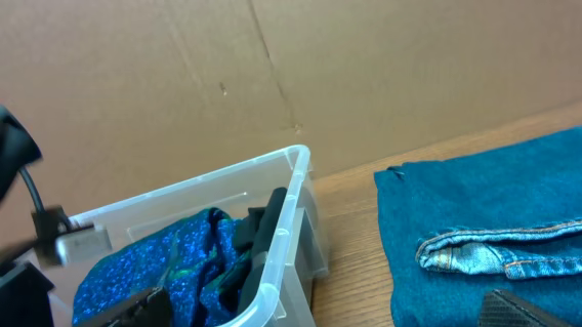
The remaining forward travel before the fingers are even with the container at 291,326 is 9.5 centimeters.
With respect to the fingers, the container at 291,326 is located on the left.
